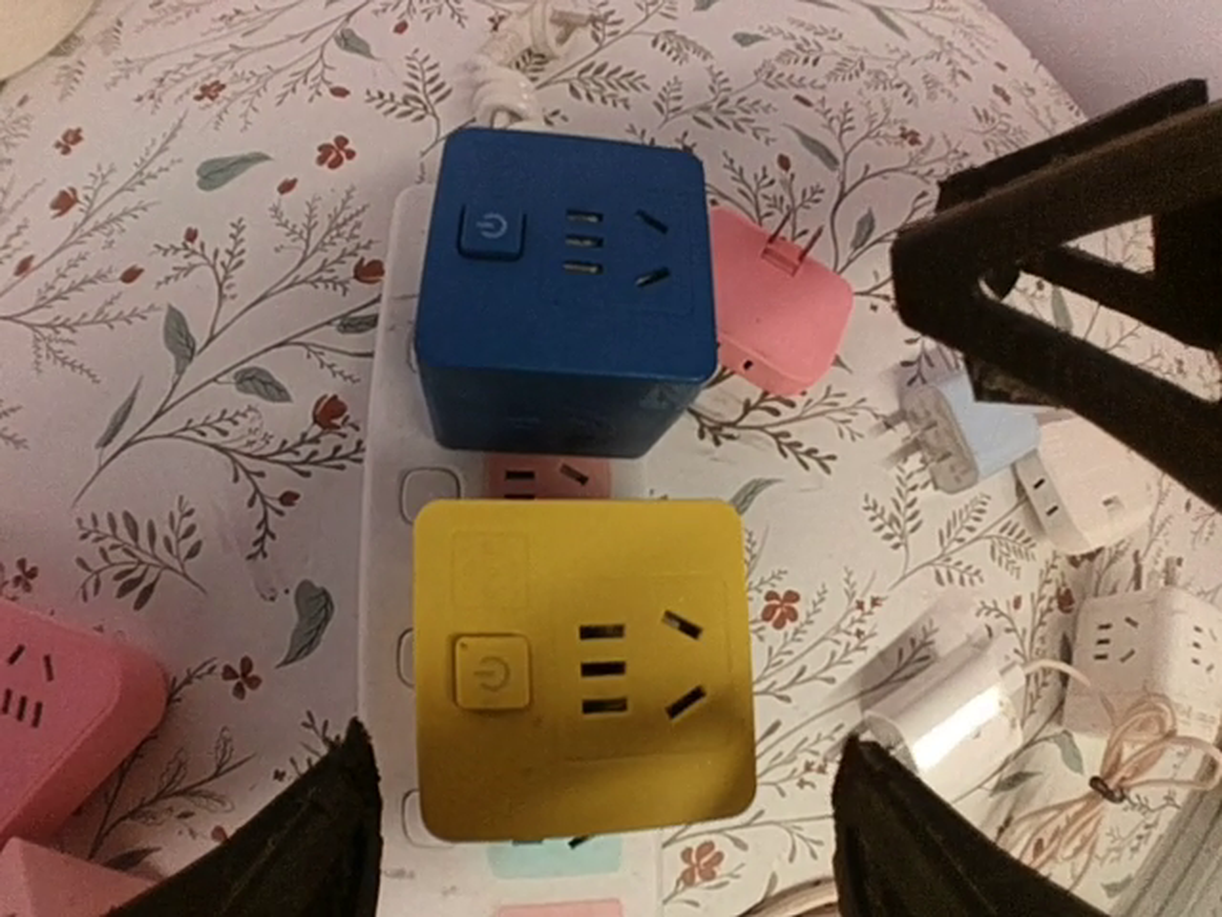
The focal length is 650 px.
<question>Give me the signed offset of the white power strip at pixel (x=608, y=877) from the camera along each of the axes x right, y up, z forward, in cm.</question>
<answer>(0.1, -11.1, 14.4)</answer>
